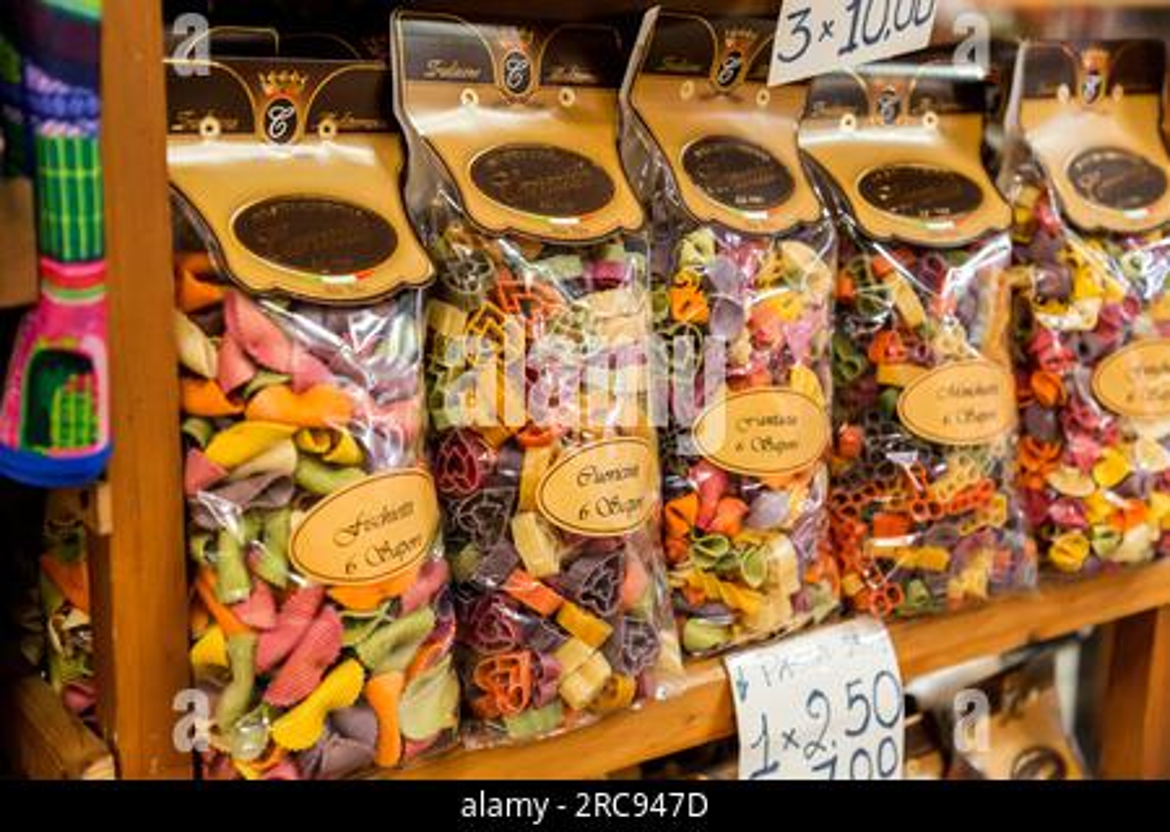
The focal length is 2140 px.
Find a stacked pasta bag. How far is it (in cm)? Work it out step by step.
Pixel: (308, 425)
Edges: (276, 61), (334, 773)
Size in the image = sqrt((334 - 276)^2 + (773 - 61)^2) = 714 px
Actual size ≈ 26.3 cm
Depth = focal length * actual size / size in the image = 2140 * 26.3 / 714 = 78.8 cm
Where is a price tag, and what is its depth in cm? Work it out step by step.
Pixel: (820, 705)
Edges: (737, 724), (900, 690)
Size in the image = sqrt((900 - 737)^2 + (724 - 690)^2) = 167 px
Actual size ≈ 7.4 cm
Depth = focal length * actual size / size in the image = 2140 * 7.4 / 167 = 94.8 cm
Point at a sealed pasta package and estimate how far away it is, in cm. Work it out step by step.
Pixel: (539, 370)
Edges: (503, 27), (570, 724)
Size in the image = sqrt((570 - 503)^2 + (724 - 27)^2) = 700 px
Actual size ≈ 27.5 cm
Depth = focal length * actual size / size in the image = 2140 * 27.5 / 700 = 84.1 cm
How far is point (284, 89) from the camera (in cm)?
81.6
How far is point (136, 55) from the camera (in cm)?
73.7
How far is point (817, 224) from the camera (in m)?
0.91
